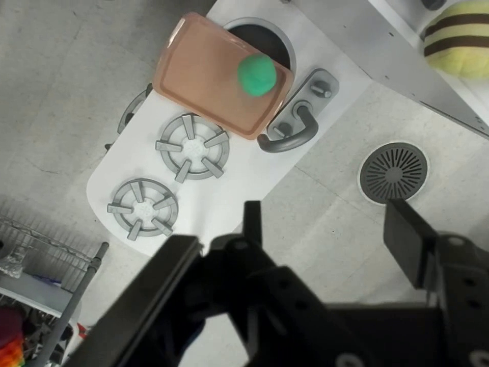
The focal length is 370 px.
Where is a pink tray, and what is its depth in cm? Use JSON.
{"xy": [205, 73], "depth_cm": 67.4}
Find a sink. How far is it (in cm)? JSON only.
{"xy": [262, 36], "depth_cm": 64.9}
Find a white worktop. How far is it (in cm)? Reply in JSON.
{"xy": [256, 168], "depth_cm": 75.6}
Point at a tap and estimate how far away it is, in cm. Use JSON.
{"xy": [311, 127], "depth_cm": 57.2}
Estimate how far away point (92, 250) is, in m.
1.397
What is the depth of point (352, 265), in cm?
140.2
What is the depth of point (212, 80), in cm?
68.0
